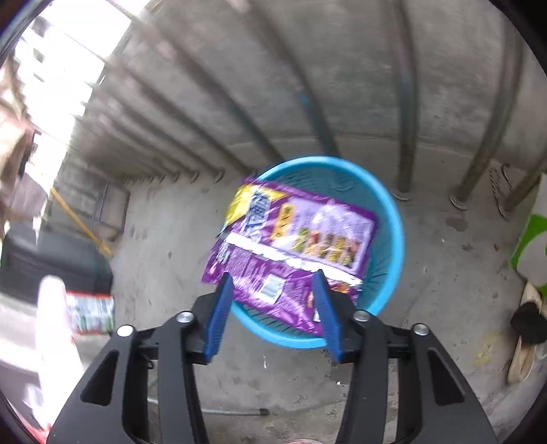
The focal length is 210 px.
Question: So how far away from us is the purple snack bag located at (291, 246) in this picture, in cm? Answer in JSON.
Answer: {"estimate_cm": 26.0}

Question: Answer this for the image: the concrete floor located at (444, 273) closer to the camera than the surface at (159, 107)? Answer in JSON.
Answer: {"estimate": true}

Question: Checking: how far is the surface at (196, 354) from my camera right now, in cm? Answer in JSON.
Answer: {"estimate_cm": 6.2}

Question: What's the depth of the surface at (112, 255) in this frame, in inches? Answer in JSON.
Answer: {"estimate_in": 40.8}

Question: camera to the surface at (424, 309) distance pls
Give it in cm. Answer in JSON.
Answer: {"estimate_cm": 33.8}

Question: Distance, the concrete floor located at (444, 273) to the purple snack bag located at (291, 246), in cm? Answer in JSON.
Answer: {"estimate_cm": 36.5}

